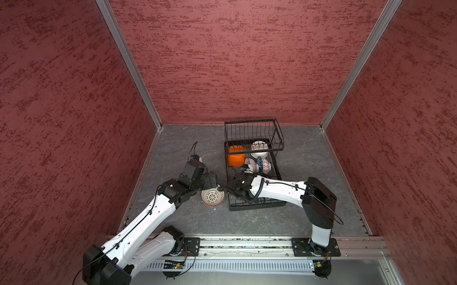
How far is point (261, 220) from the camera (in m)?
0.829
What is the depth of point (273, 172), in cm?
98.1
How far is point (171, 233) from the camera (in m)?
0.651
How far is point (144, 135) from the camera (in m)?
1.094
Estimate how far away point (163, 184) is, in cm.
55.6
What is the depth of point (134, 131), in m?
0.975
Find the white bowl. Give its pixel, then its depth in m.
(263, 154), 1.011 m
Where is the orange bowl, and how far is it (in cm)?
(236, 160), 97.2 cm
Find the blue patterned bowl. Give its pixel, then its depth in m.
(264, 165), 0.893 m
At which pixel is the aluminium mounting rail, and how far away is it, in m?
(212, 246), 0.764 m
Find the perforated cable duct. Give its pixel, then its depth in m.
(153, 265), 0.712 m
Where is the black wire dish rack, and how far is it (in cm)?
(249, 145), 109.0 cm
